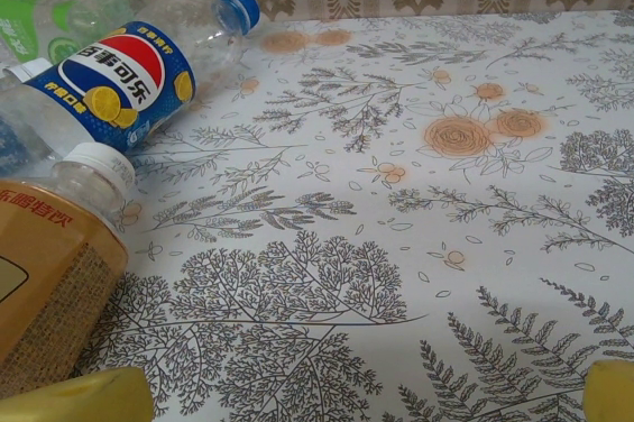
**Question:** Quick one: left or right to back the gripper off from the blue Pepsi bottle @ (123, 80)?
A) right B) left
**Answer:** A)

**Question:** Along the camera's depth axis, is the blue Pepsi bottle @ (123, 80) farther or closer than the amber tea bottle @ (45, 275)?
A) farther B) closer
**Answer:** A)

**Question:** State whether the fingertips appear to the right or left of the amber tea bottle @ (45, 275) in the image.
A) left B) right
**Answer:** B)

